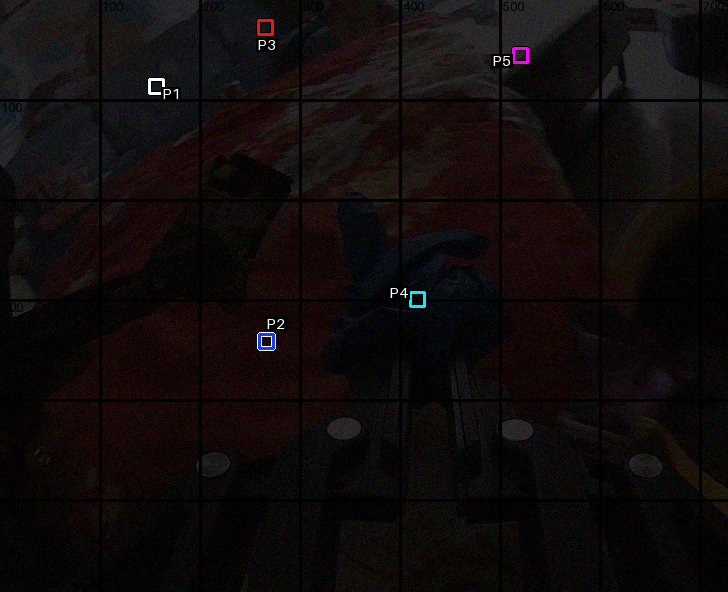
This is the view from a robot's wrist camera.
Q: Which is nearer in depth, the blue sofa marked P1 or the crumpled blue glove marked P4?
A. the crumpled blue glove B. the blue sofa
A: A. the crumpled blue glove
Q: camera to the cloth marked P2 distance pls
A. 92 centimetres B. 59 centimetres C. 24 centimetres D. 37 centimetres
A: C. 24 centimetres
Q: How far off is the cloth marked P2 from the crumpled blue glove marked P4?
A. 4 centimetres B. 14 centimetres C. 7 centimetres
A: B. 14 centimetres
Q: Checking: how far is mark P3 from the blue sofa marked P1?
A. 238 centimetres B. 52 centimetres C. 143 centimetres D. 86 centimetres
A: D. 86 centimetres
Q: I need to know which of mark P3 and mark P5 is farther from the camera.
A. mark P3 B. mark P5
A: A. mark P3
